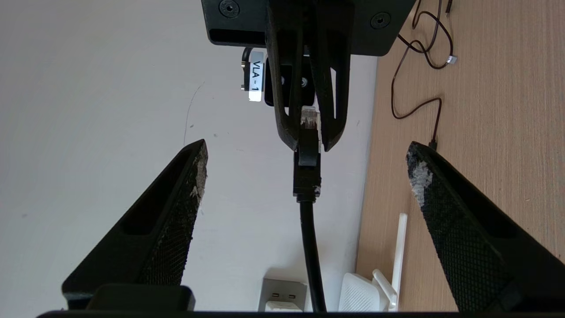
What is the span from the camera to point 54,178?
0.501 m

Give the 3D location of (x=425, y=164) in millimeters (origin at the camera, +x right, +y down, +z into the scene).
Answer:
(52, 0, 105)

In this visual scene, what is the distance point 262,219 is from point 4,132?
1.600ft

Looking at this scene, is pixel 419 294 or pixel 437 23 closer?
pixel 419 294

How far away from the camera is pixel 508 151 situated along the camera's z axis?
333mm

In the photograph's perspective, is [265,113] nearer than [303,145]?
No

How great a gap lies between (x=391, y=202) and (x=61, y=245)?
584mm

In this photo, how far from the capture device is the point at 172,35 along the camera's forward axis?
0.581 metres

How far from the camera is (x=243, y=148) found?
56.8cm

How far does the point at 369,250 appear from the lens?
543mm

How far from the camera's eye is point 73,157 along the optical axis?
511 millimetres

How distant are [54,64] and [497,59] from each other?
28.83 inches

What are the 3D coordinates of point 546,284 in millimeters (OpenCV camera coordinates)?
(58, 26, 62)

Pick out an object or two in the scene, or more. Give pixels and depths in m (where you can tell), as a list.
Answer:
- wall socket (283, 291): 0.534 m
- ethernet cable (308, 229)
- router (362, 296): 0.478 m

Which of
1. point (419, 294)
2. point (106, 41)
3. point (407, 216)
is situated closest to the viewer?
point (419, 294)

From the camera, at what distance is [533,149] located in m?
0.307

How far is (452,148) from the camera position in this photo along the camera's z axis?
413 mm

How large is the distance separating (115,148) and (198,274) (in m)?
0.278
